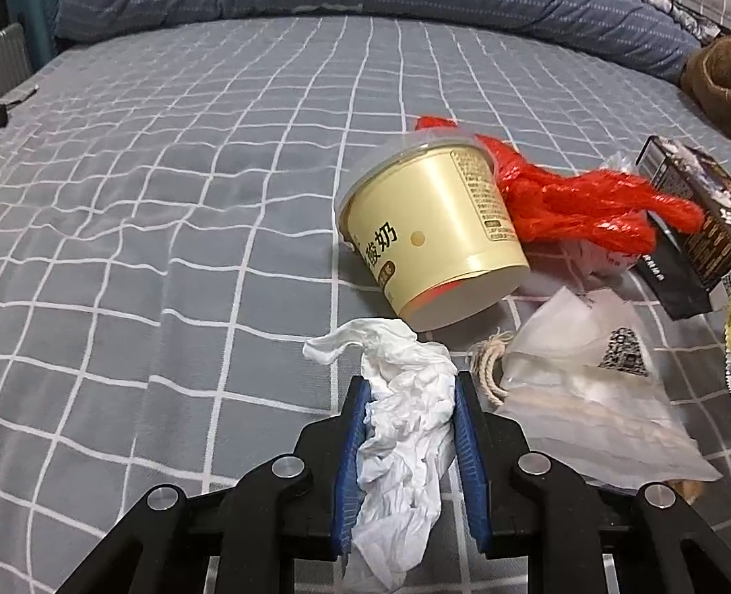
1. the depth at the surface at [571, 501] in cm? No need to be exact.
approximately 6 centimeters
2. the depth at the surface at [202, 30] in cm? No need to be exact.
approximately 65 centimeters
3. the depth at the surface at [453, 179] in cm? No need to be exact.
approximately 17 centimeters
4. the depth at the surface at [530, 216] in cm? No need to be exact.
approximately 20 centimeters
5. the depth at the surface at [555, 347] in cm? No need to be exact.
approximately 16 centimeters
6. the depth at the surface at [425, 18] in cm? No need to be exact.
approximately 71 centimeters
